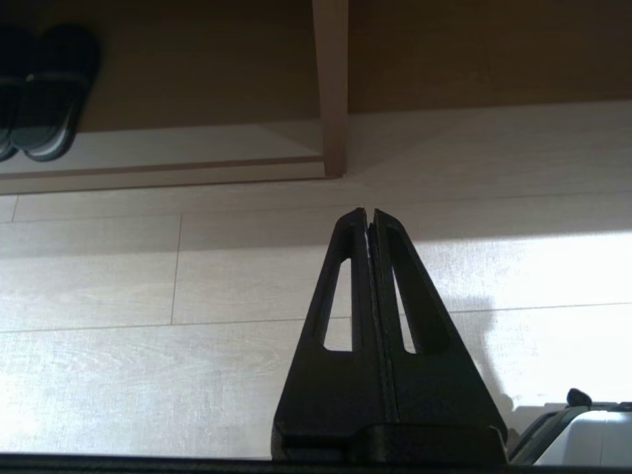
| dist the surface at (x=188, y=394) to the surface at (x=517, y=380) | 49.7 centimeters |
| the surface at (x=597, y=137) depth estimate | 76.2 centimeters |
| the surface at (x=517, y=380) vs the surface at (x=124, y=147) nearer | the surface at (x=517, y=380) |
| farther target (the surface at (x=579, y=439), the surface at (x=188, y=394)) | the surface at (x=188, y=394) |
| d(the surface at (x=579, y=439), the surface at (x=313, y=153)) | 52.2 centimeters |
